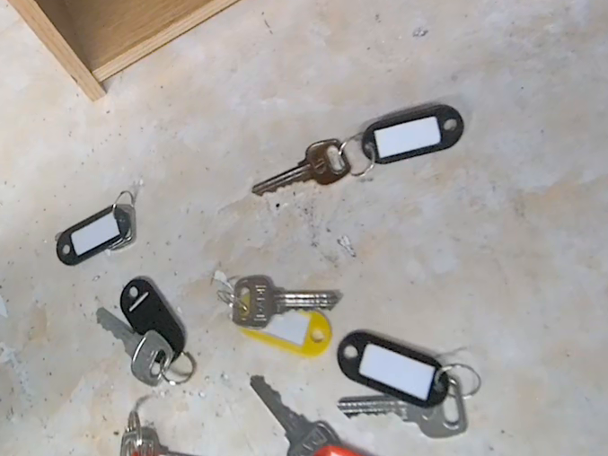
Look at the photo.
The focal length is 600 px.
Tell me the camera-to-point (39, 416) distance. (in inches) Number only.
12.4
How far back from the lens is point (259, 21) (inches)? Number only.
14.8
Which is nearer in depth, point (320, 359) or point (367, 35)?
point (320, 359)
